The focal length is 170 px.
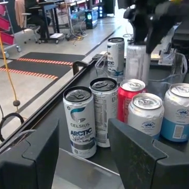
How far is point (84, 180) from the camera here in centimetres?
32.7

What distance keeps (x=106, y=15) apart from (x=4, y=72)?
421.5 cm

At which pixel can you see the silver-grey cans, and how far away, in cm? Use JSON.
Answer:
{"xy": [79, 123], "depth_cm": 31.4}

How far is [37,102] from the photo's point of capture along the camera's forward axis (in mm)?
2060

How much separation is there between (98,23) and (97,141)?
18.265ft

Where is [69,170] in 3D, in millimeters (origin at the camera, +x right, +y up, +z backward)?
(-53, -158, -346)

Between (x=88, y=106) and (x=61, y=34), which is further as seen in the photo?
(x=61, y=34)

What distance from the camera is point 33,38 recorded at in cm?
485.7

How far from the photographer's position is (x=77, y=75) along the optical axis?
692mm

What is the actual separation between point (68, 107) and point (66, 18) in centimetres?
512.4

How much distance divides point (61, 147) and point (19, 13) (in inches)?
170.51

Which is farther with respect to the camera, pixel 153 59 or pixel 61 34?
pixel 61 34

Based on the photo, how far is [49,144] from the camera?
74 millimetres

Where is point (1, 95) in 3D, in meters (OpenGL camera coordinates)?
(-1.326, -0.018, -2.265)

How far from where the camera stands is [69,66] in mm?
2946

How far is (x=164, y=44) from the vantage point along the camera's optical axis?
0.843 m

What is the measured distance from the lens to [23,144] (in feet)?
0.215

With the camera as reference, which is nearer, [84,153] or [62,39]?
[84,153]
